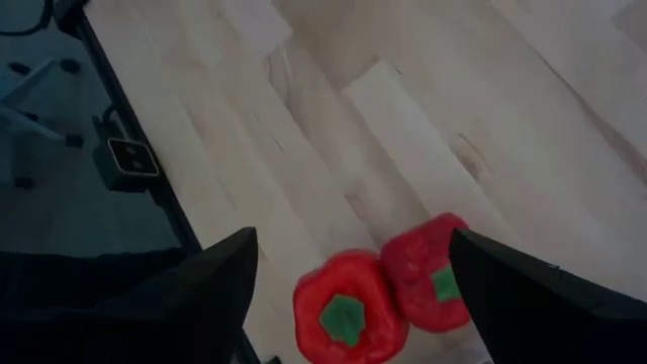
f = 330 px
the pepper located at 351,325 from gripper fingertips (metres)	0.113
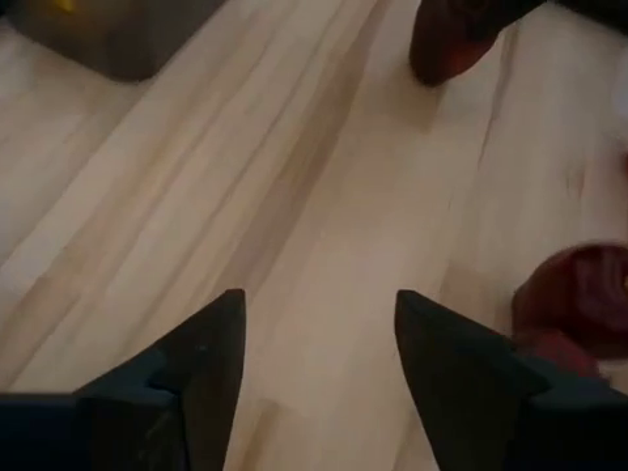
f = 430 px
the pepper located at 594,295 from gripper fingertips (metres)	0.195
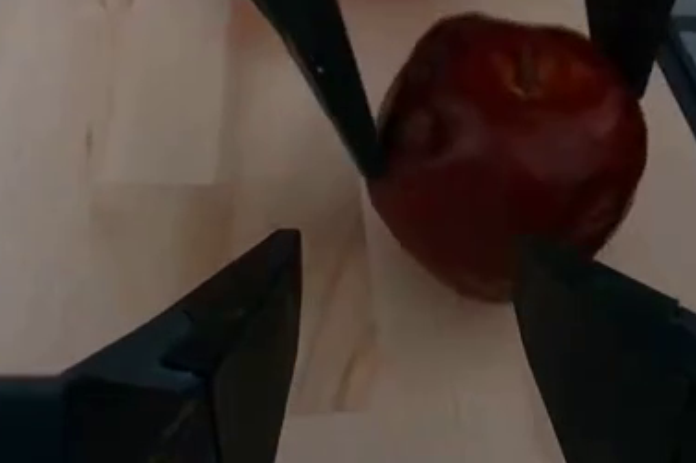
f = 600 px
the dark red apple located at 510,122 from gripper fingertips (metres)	0.047
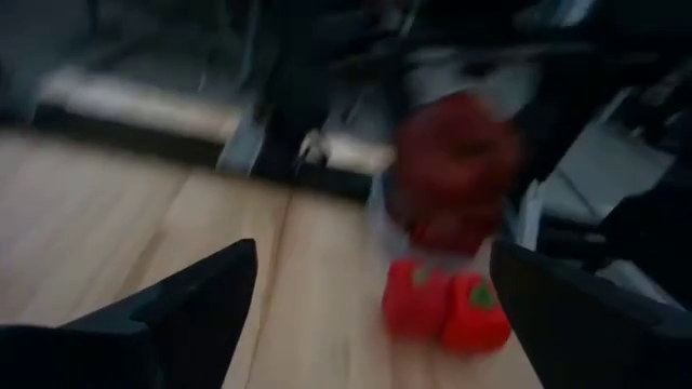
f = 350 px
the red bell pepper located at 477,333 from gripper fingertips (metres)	0.279
